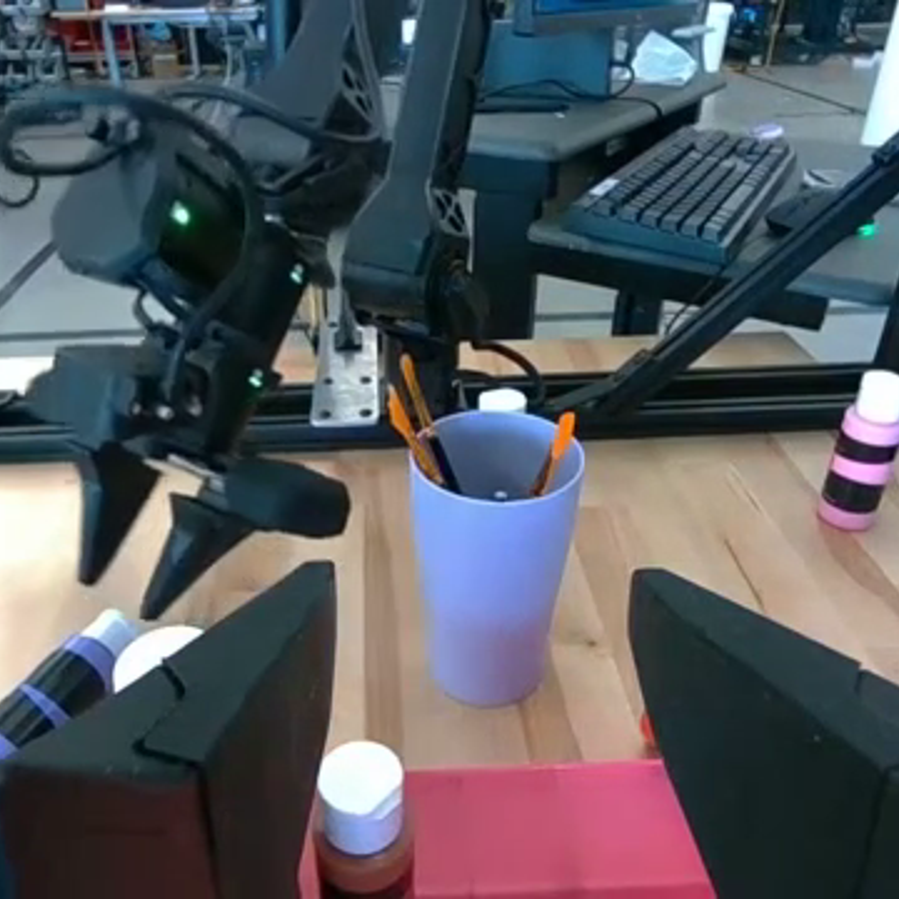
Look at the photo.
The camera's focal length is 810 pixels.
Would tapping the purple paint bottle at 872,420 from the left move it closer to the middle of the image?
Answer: no
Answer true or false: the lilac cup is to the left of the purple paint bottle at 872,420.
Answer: true
